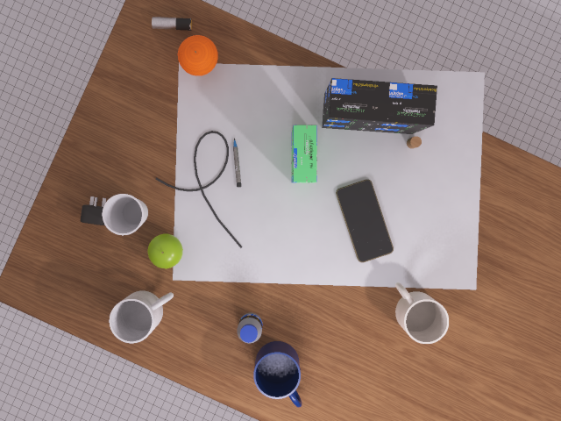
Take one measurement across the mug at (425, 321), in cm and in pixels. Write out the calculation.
Real span ~ 9.9 cm
Edges: (399, 301), (443, 334)
Apparent span = sqrt((443 - 399)**2 + (334 - 301)**2) = 55 px
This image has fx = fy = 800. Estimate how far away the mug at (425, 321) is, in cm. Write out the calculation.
Depth = focal length * real span / apparent span = 800 * 9.9 / 55 = 144.0 cm
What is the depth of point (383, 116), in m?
1.237
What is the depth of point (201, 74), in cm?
140.5
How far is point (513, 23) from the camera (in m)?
2.087
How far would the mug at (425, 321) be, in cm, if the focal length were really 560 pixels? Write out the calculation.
Depth = focal length * real span / apparent span = 560 * 9.9 / 55 = 100.8 cm
